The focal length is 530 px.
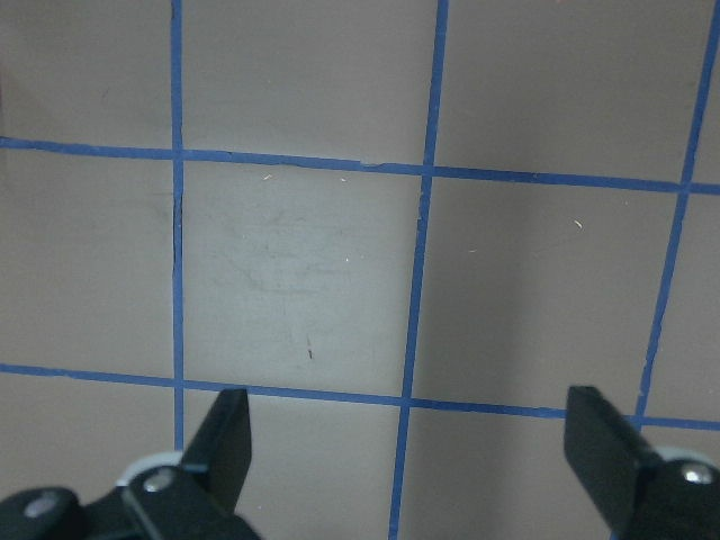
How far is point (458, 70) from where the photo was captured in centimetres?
47.6

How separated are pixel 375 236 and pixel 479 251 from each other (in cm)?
10.3

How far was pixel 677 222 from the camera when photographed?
498mm

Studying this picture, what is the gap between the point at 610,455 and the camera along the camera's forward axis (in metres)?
0.116

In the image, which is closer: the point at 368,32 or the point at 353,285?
the point at 368,32

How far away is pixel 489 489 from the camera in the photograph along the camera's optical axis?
1.859ft

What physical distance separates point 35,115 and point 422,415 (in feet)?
1.584

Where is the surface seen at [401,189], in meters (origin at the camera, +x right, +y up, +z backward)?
(0.030, 0.075, -0.502)

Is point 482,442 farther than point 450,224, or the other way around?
point 482,442

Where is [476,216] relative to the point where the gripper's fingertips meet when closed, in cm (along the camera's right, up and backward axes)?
(9.1, 8.8, -34.5)

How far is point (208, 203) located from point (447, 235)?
234 mm

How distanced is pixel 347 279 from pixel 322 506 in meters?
0.260

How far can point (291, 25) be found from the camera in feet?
1.555

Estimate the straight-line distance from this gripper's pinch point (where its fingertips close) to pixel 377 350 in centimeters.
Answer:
38.1

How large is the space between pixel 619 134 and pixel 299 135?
29.5 centimetres

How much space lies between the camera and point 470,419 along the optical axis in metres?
0.550

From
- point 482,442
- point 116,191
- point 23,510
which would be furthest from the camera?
point 482,442

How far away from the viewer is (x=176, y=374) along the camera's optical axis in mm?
553

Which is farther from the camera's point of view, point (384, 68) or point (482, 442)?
point (482, 442)

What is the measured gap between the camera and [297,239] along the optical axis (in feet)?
1.693

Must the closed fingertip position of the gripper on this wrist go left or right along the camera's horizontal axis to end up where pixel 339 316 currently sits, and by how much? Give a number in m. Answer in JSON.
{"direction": "left", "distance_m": 0.042}

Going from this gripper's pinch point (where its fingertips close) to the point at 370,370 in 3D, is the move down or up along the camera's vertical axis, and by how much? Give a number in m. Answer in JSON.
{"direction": "down", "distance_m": 0.067}

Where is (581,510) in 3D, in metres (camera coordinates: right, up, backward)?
(0.229, -0.262, -0.568)

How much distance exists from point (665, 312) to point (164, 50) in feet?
1.768

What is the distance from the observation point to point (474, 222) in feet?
1.658

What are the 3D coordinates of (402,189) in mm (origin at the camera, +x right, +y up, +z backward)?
(31, 75, -502)

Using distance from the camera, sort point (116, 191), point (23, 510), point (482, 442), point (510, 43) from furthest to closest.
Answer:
point (482, 442) > point (116, 191) > point (510, 43) > point (23, 510)
